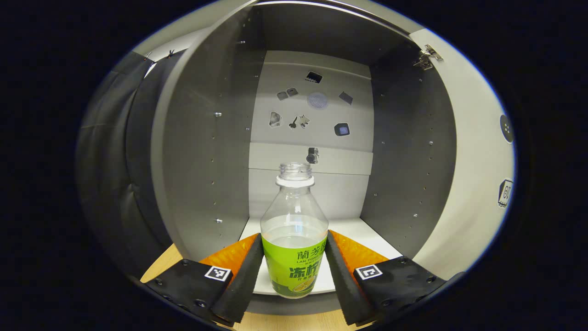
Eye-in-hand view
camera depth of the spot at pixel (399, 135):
11.4 inches
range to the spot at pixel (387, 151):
13.4 inches
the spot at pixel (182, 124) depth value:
4.0 inches
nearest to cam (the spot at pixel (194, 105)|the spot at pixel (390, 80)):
the spot at pixel (194, 105)
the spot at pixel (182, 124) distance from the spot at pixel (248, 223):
14.0 inches
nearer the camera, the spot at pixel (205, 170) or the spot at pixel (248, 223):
the spot at pixel (205, 170)
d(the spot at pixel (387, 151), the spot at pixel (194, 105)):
16.8 inches
